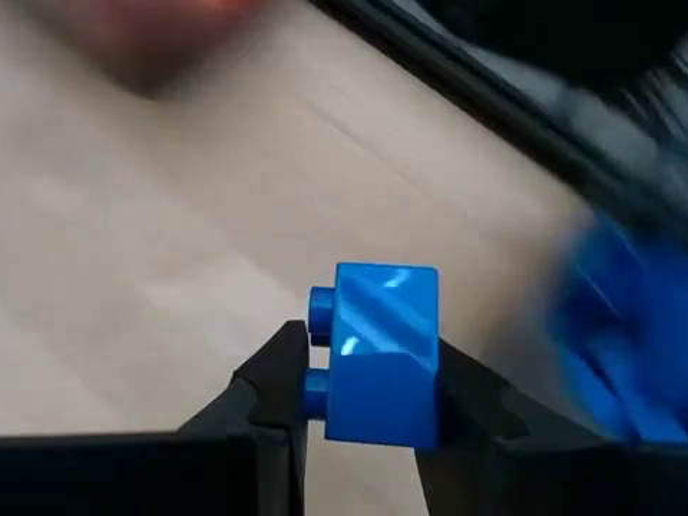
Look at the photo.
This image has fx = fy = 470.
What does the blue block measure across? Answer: Approximately 0.019 m
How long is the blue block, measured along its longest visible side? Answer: Approximately 0.030 m
